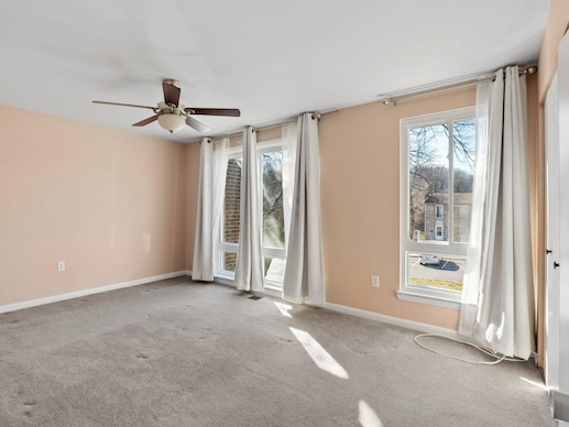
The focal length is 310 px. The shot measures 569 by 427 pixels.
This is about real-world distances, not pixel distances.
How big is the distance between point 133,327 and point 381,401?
2.46 meters

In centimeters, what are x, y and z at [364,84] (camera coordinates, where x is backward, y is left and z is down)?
(-310, -78, -128)

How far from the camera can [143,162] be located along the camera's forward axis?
493cm

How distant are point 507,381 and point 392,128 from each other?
246cm

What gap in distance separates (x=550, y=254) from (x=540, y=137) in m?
0.99

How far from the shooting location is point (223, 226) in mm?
5261

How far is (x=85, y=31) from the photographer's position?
2.07m

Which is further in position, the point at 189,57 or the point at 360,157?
the point at 360,157

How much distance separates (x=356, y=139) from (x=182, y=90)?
6.65 ft

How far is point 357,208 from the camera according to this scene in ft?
12.2

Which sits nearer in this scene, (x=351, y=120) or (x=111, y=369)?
(x=111, y=369)

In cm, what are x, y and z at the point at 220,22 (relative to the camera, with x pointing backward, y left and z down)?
(-203, 43, -128)

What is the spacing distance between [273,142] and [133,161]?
2.28 metres

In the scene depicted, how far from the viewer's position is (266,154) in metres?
4.66

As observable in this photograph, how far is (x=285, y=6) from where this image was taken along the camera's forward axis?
189 cm

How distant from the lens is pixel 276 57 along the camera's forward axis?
253cm

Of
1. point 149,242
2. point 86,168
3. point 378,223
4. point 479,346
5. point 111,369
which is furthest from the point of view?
point 149,242

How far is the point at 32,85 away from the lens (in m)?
2.91

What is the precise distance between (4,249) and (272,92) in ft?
11.9

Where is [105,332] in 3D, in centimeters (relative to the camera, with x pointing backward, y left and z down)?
(-300, 180, 119)

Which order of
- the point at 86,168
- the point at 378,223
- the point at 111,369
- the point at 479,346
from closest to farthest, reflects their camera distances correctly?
1. the point at 111,369
2. the point at 479,346
3. the point at 378,223
4. the point at 86,168

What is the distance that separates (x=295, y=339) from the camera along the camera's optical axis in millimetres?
3005

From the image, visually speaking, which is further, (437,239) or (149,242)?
(149,242)
